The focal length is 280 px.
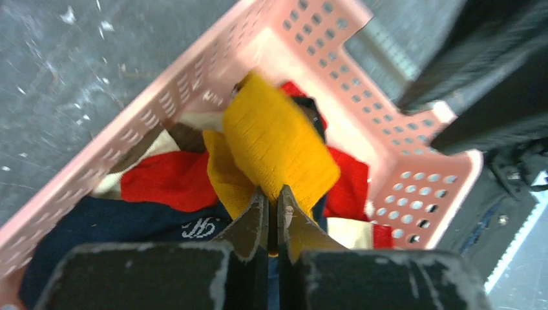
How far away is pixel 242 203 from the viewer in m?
0.146

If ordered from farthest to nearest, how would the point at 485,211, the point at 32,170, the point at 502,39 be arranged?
1. the point at 485,211
2. the point at 32,170
3. the point at 502,39

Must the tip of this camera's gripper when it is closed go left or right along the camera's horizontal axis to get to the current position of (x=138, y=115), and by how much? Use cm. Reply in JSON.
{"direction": "left", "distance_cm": 7.3}

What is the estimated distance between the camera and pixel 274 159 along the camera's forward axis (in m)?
0.139

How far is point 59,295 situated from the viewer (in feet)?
0.098

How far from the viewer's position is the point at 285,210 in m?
0.105

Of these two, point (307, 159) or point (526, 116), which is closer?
point (526, 116)

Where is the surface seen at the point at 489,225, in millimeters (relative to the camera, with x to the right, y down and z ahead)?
(254, 84, 333)

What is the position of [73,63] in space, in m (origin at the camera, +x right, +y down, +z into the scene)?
(-0.153, -0.069, 0.207)

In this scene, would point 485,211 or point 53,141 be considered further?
point 485,211

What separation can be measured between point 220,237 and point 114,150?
11.1 cm

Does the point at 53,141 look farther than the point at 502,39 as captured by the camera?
Yes

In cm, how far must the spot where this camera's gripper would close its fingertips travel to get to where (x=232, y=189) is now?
2.3

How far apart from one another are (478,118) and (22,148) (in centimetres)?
27.5

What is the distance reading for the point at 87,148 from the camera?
13.7 cm

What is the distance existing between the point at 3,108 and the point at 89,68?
61 millimetres

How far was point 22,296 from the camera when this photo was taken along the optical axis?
0.161m

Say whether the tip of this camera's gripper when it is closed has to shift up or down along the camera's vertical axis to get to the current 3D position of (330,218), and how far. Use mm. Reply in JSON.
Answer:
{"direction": "down", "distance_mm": 30}

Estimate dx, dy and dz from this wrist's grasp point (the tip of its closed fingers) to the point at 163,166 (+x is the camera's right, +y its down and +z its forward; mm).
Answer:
(-75, -12, 37)

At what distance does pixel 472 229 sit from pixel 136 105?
0.371m

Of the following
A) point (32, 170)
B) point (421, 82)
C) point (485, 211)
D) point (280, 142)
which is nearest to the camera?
point (421, 82)

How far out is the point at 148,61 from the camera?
8.77 inches

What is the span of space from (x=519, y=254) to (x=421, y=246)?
25.6cm

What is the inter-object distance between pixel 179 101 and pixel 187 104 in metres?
0.023

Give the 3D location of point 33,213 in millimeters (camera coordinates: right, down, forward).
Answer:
(-115, 27, 130)

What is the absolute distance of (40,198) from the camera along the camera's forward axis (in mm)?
130

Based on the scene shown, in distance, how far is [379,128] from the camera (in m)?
0.267
